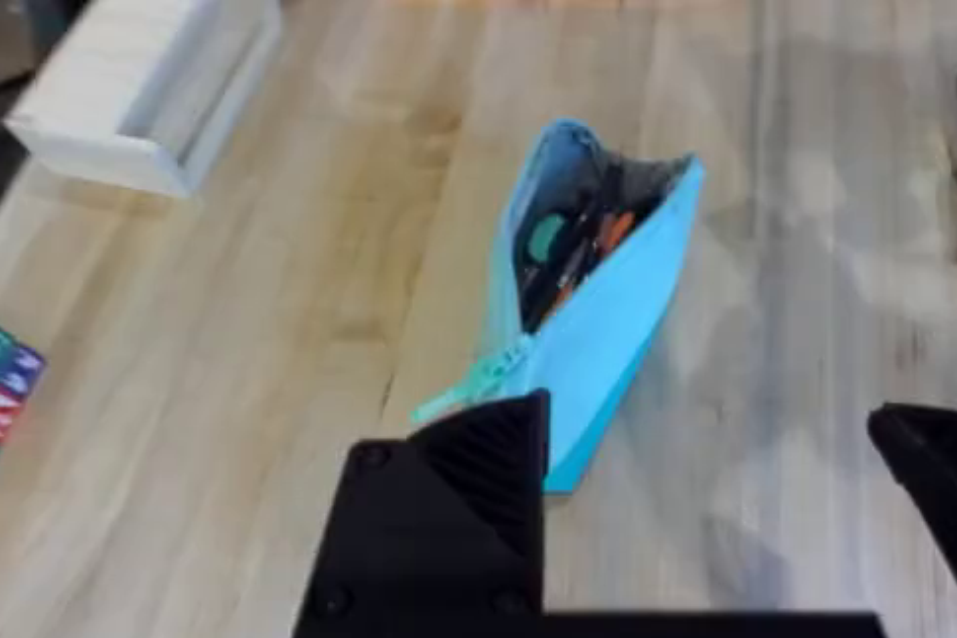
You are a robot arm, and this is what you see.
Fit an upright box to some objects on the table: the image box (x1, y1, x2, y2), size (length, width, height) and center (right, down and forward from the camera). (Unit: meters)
- light blue pencil case: [412, 120, 704, 494]; [0.221, 0.102, 0.099]; [0.061, -0.013, 0.429] m

